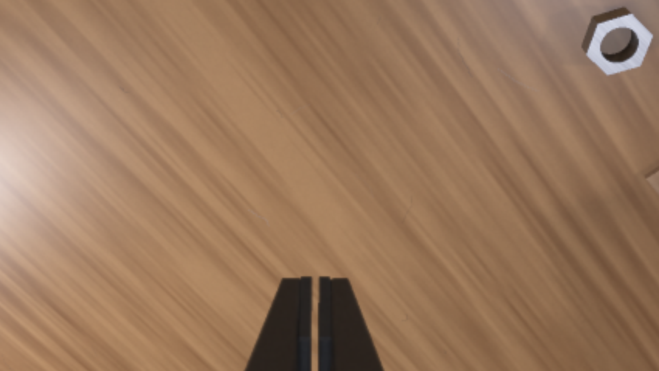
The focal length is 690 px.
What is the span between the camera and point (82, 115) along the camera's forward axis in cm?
24.2

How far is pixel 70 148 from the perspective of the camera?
0.249 metres

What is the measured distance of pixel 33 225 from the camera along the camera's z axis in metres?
0.268

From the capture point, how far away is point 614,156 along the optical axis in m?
0.226

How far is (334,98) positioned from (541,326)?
119 millimetres

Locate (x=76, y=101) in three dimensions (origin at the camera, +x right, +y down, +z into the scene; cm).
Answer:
(-8.7, -2.9, 24.0)

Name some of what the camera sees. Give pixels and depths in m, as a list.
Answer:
- nut (624, 56): 0.205 m

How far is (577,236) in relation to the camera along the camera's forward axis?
0.792 ft

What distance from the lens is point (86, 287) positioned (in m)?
0.280

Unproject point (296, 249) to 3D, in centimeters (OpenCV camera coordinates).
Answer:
(-1.2, 2.4, 25.8)

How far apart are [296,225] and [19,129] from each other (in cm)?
10.5

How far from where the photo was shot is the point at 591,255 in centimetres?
24.4

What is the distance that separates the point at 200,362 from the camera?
11.49 inches

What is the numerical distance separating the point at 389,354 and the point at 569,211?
3.62 inches
